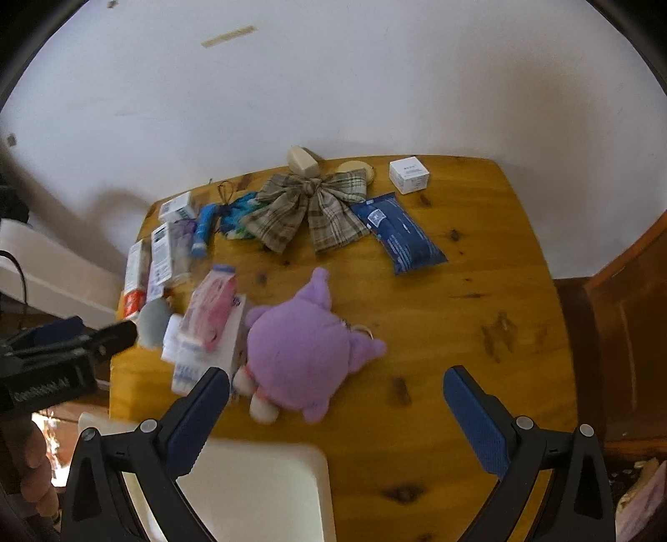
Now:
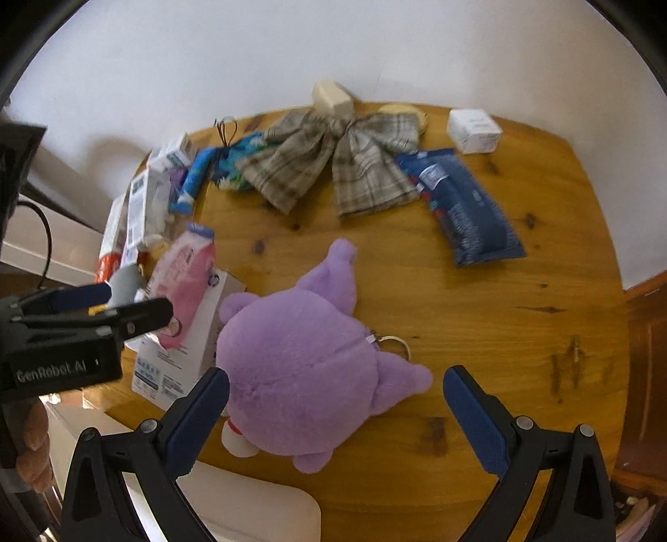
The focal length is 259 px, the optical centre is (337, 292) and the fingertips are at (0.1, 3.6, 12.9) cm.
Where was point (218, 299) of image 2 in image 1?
[241, 313]
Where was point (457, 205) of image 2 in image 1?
[392, 235]
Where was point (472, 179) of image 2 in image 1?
[403, 215]
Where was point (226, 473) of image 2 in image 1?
[247, 443]
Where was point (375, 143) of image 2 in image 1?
[336, 198]
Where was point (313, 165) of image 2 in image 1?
[295, 219]
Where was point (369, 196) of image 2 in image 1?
[335, 237]
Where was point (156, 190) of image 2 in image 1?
[177, 239]
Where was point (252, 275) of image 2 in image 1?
[260, 297]
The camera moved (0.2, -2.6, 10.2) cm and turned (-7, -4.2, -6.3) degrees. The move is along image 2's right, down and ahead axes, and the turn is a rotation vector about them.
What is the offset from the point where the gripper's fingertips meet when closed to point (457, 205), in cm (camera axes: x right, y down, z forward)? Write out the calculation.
In image 1: (392, 235)
Lens distortion: too large to triangulate
Estimated depth ≈ 17.4 cm
Right of the camera ≈ 9.2 cm
Down from the camera ≈ -6.7 cm
Offset = (right, down, depth) - fingertips = (9.2, -6.7, 17.4) - (0.1, 3.6, 12.9) = (9.1, -10.3, 4.5) cm
Between the fingers? no
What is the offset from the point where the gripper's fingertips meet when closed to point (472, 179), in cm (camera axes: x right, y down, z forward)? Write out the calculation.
In image 1: (403, 215)
Lens distortion: too large to triangulate
Estimated depth ≈ 18.2 cm
Right of the camera ≈ 11.4 cm
Down from the camera ≈ -9.6 cm
Offset = (right, down, depth) - fingertips = (11.4, -9.6, 18.2) - (0.1, 3.6, 12.9) = (11.3, -13.2, 5.3) cm
Between the fingers? no
